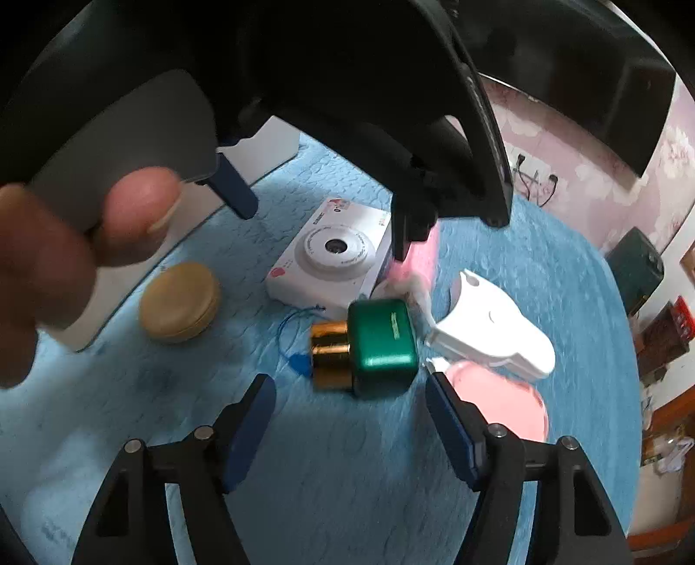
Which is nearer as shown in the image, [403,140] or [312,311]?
[403,140]

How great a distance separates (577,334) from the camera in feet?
0.55

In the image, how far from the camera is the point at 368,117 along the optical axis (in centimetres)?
5.6

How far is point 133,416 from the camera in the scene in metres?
0.10

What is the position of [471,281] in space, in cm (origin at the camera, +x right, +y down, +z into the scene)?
(7.8, -1.6, 16.1)

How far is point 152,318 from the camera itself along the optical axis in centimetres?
11.8

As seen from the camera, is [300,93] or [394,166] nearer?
[300,93]

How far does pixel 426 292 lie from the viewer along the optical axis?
141 millimetres

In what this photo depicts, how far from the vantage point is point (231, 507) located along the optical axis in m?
0.09

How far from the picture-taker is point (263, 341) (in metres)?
0.14

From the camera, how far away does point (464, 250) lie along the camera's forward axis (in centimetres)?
20.0

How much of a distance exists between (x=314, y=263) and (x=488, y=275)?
134mm

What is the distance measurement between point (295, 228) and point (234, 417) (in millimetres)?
147

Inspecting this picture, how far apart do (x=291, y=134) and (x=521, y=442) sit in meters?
0.28

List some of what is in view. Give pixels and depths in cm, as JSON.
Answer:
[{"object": "smooth green box", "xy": [382, 348], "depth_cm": 10.4}]

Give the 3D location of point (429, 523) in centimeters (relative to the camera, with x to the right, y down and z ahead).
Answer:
(3.7, 10.3, 9.3)

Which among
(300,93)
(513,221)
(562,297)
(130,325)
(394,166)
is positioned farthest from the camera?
(513,221)

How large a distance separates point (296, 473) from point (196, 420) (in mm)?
56
